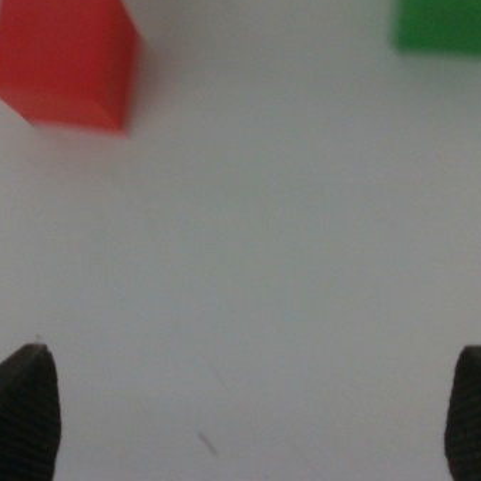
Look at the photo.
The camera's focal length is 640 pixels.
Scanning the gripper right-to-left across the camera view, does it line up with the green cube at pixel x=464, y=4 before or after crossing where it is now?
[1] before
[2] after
1
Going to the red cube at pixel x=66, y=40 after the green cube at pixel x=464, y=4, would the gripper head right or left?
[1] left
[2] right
1
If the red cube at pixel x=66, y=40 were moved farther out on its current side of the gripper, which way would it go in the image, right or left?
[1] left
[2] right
1
